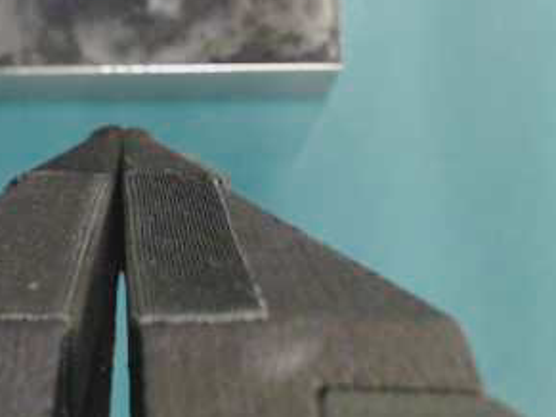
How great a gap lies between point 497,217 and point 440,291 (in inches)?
0.91

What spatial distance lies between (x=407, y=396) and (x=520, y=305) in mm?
217

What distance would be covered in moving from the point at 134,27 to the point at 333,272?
18.6 cm

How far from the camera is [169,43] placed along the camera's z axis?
27.7 cm

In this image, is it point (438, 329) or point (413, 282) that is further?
point (413, 282)

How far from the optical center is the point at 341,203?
296 millimetres

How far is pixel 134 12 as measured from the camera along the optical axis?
278 millimetres

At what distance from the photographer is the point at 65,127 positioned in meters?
0.294

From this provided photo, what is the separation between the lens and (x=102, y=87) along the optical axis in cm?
28.5

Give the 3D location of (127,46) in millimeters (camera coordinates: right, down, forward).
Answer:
(-34, -37, 276)

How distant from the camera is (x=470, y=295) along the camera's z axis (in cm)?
29.4

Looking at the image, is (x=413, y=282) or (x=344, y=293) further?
(x=413, y=282)

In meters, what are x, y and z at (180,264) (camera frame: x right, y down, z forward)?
(-0.008, 0.005, 0.101)

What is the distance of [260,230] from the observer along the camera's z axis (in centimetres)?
11.4

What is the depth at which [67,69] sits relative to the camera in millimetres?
274

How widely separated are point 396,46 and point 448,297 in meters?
0.063

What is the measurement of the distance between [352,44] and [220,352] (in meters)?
0.226

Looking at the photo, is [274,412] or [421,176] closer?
[274,412]

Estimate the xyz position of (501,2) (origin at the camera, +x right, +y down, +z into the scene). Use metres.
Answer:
(0.056, -0.052, 0.310)

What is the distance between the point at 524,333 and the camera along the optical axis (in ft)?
0.962

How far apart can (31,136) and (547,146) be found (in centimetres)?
12.5
